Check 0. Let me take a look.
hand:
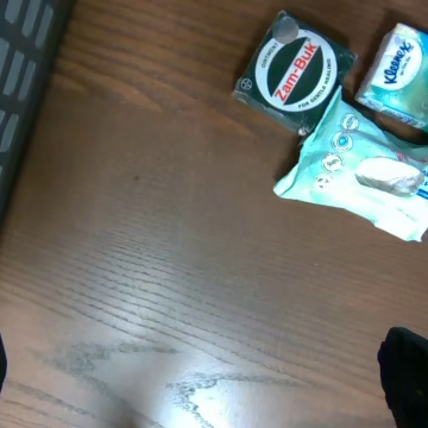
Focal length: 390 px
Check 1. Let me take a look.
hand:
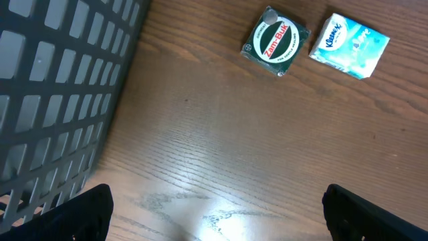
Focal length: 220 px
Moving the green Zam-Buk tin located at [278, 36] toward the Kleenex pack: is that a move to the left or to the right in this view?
Right
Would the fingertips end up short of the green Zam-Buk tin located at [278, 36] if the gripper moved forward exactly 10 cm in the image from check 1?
Yep
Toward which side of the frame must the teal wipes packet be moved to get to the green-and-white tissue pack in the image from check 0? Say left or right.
Right
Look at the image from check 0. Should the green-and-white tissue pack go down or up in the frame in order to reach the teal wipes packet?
Down
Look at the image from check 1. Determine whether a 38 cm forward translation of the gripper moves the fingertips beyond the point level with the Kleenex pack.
Yep
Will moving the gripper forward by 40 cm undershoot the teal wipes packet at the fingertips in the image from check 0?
Nope
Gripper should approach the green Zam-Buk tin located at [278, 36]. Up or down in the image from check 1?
Up
